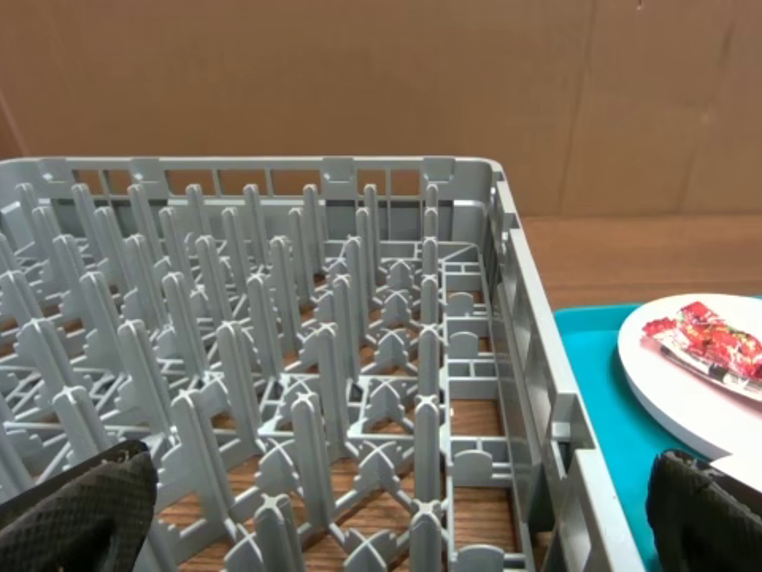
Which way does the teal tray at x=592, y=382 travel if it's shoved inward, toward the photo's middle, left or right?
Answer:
left
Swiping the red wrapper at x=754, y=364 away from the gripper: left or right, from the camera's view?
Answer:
right
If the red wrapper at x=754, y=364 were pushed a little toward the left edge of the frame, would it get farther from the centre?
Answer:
no
